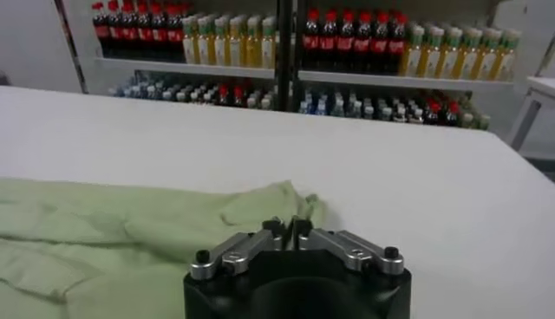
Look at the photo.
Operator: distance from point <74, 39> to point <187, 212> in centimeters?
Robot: 138 cm
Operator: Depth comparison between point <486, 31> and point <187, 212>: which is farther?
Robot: Point <486, 31>
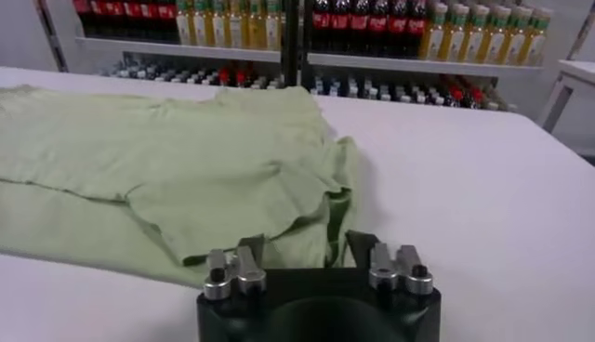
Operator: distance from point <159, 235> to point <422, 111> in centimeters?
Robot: 45 cm
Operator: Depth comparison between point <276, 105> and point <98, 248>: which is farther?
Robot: Point <276, 105>
